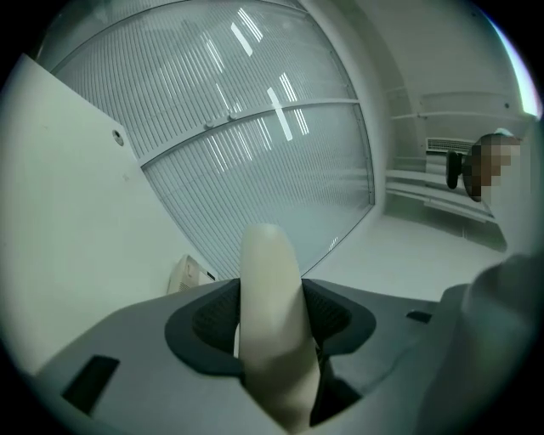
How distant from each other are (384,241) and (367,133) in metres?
1.056

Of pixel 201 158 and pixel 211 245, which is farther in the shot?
pixel 211 245

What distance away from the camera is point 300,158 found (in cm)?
70.4

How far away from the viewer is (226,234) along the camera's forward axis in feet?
2.049

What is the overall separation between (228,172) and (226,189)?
0.083 m

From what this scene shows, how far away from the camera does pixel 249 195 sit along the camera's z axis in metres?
0.630

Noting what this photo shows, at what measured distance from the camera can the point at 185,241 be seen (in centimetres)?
49.0

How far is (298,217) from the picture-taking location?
0.798 m

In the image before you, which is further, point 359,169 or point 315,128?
point 359,169

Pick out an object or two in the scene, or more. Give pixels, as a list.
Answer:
- cream handset (268, 254)

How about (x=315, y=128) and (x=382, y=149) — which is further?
(x=382, y=149)

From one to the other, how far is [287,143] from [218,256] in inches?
28.15

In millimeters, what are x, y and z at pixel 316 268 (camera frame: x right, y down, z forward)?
(367, 420, 968)

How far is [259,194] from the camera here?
0.652 meters

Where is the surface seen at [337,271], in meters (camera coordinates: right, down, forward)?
(0.531, 0.434, 0.915)

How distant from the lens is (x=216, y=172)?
1.759 ft

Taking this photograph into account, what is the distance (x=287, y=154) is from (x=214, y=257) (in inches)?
26.67

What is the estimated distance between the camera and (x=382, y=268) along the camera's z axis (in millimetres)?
785
